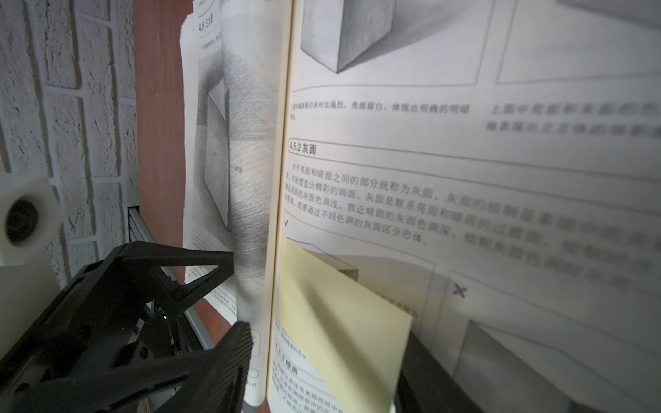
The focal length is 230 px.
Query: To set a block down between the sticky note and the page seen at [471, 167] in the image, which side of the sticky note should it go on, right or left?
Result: right
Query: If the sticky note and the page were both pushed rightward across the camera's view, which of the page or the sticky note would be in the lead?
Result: the page
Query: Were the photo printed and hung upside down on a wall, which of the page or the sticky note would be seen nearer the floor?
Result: the page
